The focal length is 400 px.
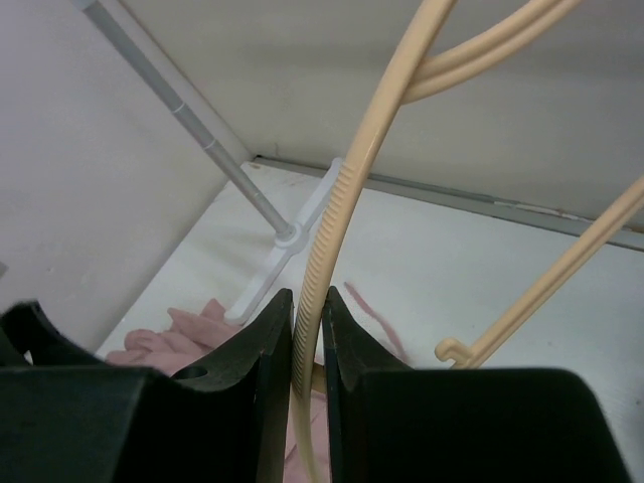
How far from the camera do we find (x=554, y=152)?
0.467 m

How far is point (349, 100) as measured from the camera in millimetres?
599

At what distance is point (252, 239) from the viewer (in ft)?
2.584

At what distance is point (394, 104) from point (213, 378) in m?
0.075

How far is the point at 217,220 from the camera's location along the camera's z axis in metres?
0.878

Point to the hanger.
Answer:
[344, 196]

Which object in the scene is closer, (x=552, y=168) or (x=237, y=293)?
(x=552, y=168)

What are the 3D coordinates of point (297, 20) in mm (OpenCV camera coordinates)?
(-35, -295, 521)

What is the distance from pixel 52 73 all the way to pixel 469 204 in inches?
28.35

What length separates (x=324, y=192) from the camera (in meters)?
0.737

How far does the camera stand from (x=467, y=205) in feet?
2.001

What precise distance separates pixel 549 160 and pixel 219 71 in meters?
0.576

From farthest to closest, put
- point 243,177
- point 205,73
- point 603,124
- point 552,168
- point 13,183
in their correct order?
point 205,73, point 13,183, point 243,177, point 552,168, point 603,124

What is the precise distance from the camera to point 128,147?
2.555 ft

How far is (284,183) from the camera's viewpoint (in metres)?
0.842

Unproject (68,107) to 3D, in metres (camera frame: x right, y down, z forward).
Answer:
(-0.449, -0.242, 0.692)

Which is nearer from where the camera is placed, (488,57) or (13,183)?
(488,57)

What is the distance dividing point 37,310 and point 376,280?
0.425 metres
